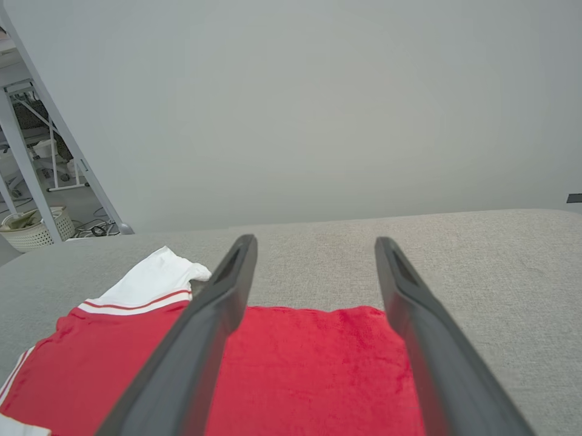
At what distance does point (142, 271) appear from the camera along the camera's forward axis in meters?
0.44

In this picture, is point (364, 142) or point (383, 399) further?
point (364, 142)

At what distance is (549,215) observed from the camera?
41.2 centimetres

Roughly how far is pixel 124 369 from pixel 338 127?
20.35 inches

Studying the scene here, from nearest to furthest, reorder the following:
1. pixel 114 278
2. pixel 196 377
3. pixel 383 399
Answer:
pixel 196 377 → pixel 383 399 → pixel 114 278

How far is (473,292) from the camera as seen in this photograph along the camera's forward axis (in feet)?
0.99

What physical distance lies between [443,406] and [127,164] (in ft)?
2.95

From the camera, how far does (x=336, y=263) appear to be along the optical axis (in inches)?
15.02

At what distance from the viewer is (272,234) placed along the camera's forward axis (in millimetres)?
487

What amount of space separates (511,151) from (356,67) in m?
0.33

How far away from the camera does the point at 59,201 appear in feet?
7.03

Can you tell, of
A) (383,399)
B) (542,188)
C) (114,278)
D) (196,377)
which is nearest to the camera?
(196,377)

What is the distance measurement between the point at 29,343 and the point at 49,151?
108.10 inches

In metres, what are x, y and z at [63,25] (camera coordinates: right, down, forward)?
(-0.484, -0.411, 0.626)

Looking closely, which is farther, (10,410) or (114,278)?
(114,278)

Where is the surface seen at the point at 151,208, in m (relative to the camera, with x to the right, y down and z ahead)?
(-0.401, -0.029, 0.872)

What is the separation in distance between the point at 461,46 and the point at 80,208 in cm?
217.0

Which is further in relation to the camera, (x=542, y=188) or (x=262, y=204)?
(x=262, y=204)

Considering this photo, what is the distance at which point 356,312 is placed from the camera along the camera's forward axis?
0.969ft

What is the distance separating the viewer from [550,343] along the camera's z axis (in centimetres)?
24.0

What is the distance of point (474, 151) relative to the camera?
0.55 meters

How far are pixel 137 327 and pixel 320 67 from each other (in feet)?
1.66

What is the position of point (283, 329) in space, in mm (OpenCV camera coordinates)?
(-7, 114, 303)
